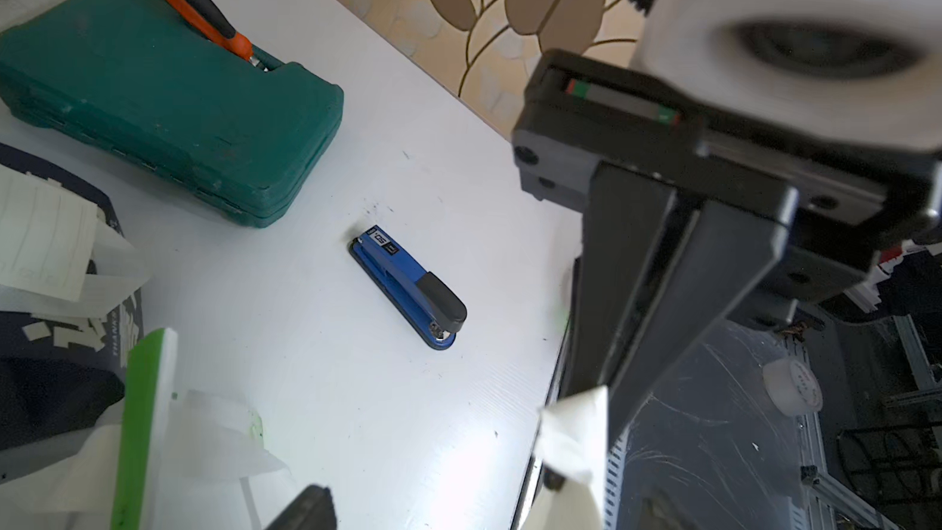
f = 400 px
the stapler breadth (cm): 5.2
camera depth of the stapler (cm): 43.5
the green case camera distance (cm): 35.7
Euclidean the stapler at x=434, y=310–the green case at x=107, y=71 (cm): 35.8
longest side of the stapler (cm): 14.6
